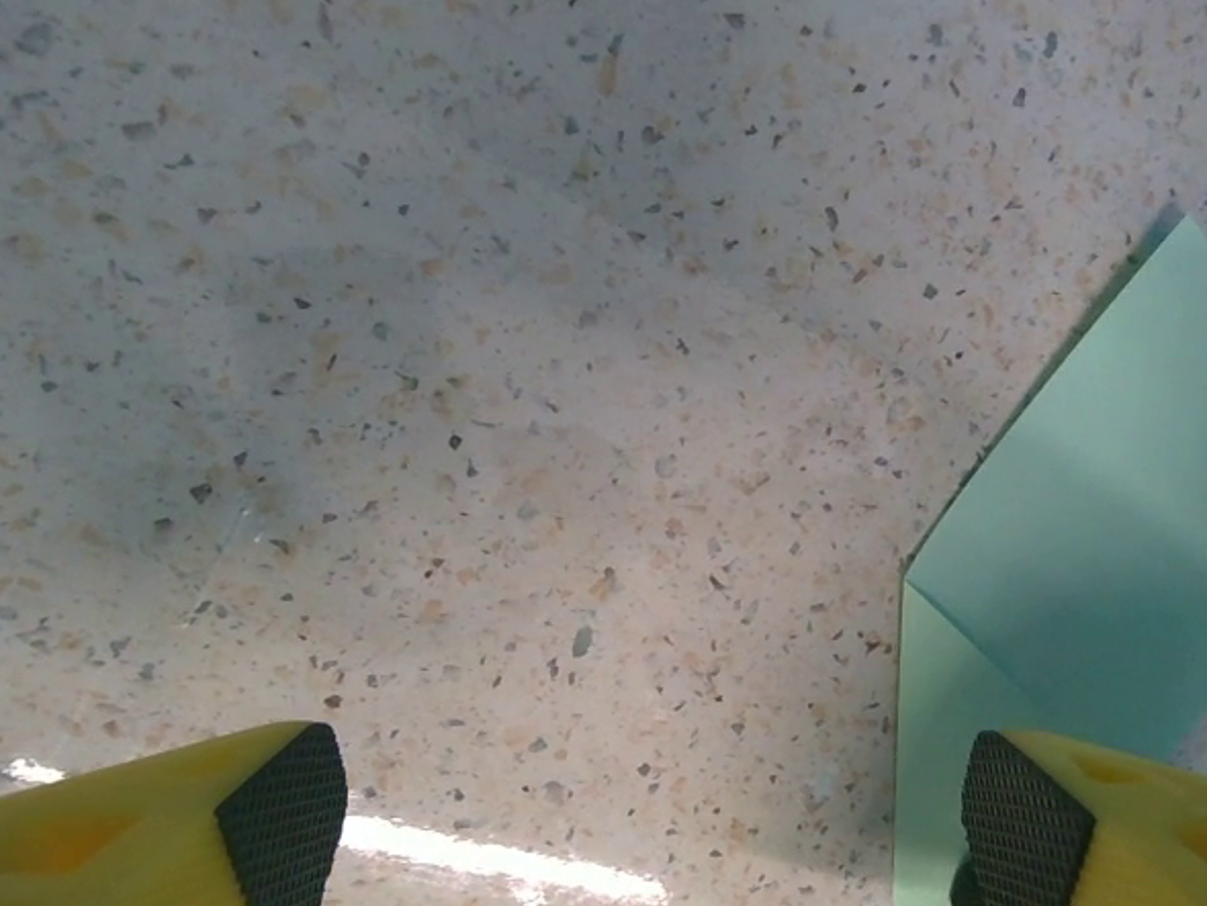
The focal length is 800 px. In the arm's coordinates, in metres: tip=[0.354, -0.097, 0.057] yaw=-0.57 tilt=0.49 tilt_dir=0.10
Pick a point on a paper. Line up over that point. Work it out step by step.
Paper: pixel (1107, 569)
Where the gripper would land: (548, 625)
Gap right in the image ≈ 0.131 m
Gap up in the image ≈ -0.004 m
Image right, in the arm's axes = (cos(yaw), sin(yaw)) = (cos(-0.57), sin(-0.57)) = (0.842, -0.540)
Image up, in the arm's axes = (-sin(yaw), cos(yaw)) = (0.540, 0.842)
Move = gap right × image right + gap up × image up = 0.131 × (0.842, -0.540) + (-0.004) × (0.540, 0.842) = (0.108, -0.074) m
Goal = tip + move = (0.354, -0.097) + (0.108, -0.074) = (0.462, -0.171) m
Distance to move = √(0.108² + (-0.074)²) = 0.131 m
Lined up before moving (within 0.02 m)? 0.131 ≥ 0.02, so no
